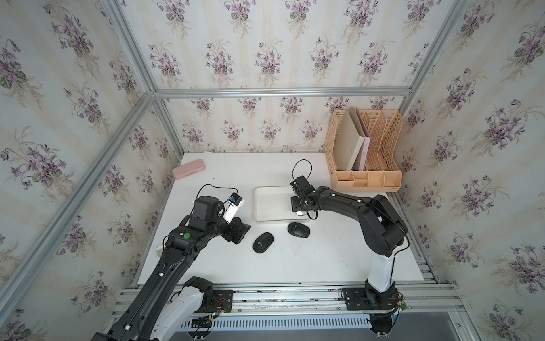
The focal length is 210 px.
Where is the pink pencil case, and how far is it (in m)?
(184, 170), 1.115 m
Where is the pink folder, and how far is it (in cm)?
(360, 164), 100.6 cm
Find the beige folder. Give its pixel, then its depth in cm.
(348, 137), 100.9 cm
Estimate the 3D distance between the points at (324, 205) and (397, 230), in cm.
21.5
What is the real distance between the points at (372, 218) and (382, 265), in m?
0.16
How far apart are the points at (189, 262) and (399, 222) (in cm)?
52.7
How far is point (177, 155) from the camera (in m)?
1.22
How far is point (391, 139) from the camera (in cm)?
109.9
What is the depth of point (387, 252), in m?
0.50
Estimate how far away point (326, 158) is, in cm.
120.6
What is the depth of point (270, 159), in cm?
124.6
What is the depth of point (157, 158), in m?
1.04
